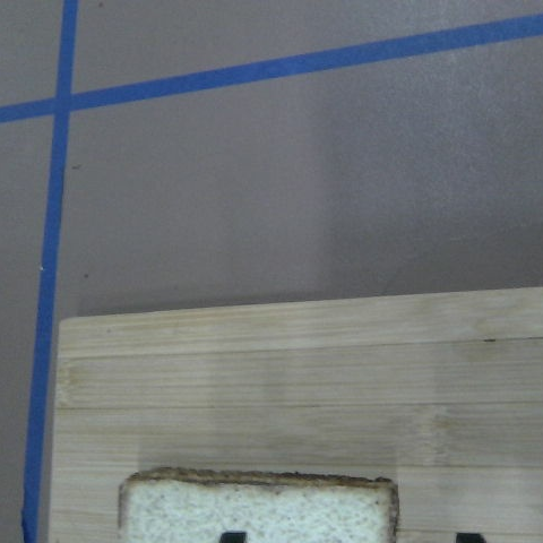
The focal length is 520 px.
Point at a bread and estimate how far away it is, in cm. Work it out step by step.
Position in the image: (167, 503)
Edges: (120, 505), (397, 505)
Span in the image = 397 - 120 = 277 px
Real span: about 11.1 cm
Distance = focal length * real span / span in the image = 520 * 11.1 / 277 = 20.8 cm
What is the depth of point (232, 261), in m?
0.251
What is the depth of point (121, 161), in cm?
27.6
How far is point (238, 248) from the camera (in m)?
0.251
